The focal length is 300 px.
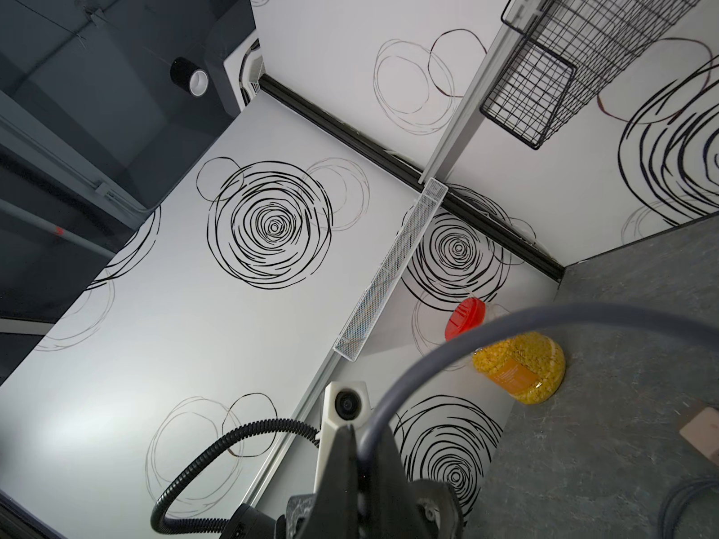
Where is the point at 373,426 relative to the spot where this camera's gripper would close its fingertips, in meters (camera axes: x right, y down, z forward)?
(0.002, -0.013, -0.019)

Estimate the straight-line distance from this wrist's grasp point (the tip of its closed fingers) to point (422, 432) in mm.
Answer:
679

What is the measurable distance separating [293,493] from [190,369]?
2.325ft

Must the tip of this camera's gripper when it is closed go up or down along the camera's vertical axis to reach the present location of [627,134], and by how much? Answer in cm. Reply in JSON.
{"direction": "up", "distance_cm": 25.7}

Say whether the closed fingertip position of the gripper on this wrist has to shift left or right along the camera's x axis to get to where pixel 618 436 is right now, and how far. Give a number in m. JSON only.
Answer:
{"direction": "right", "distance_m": 0.358}

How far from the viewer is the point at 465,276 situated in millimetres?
793

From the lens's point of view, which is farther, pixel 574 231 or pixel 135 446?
pixel 574 231

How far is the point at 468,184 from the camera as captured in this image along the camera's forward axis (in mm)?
789

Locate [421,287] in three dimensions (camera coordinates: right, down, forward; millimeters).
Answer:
(159, 42, 773)

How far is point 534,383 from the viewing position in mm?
563

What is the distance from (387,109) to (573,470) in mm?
738

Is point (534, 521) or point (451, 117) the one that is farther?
point (451, 117)

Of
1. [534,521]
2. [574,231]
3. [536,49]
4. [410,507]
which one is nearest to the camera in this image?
[410,507]

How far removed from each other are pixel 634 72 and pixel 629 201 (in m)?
0.236

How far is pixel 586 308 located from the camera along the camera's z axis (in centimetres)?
7.5

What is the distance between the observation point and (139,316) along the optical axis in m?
0.678

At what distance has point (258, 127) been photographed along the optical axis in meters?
0.833

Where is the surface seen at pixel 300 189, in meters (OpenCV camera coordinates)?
(-0.157, -0.197, 0.800)

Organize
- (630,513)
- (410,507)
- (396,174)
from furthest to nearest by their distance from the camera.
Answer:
(396,174) → (630,513) → (410,507)

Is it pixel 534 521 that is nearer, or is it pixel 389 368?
pixel 534 521

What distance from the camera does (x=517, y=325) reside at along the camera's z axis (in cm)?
7.2

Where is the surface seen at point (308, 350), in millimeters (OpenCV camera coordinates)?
(-117, 175, 701)

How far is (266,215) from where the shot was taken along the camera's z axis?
772 mm

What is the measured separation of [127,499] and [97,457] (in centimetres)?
9.9

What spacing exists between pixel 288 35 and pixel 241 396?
0.776 m

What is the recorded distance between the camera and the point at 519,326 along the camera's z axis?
7.3 cm

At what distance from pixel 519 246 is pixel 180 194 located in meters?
0.889
